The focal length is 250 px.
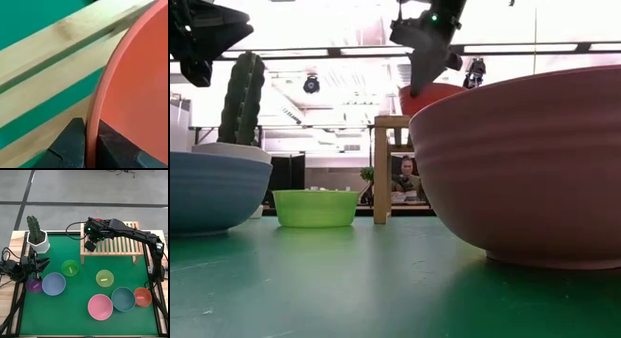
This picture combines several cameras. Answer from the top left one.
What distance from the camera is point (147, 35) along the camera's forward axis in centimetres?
12.3

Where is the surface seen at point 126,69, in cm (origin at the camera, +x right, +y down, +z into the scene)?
(2.0, -0.7, 12.4)

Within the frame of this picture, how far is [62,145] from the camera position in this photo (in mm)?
78

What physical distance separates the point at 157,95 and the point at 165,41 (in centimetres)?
2.8

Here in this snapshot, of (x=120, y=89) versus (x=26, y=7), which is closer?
(x=120, y=89)

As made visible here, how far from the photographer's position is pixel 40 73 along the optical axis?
0.533 feet

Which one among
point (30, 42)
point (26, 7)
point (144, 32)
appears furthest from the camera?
point (26, 7)

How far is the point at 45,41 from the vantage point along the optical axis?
0.551 ft

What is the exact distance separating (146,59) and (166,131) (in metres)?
0.04

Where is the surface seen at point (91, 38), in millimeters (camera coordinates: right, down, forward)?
(5, -32, 182)

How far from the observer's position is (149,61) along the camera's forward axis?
131 mm

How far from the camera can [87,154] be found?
0.286 ft

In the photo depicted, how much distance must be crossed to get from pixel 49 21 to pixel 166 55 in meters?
0.25

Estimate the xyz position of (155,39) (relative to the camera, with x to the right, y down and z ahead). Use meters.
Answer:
(0.034, -0.021, 0.127)

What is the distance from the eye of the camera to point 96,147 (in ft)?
0.29

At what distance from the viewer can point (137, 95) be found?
0.435ft

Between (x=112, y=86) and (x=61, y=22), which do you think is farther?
(x=61, y=22)

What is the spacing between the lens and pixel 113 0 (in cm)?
18.5

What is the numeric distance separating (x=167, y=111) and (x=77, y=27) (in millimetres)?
80

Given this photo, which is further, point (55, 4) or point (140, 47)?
point (55, 4)

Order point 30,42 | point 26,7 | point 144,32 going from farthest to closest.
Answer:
point 26,7
point 30,42
point 144,32
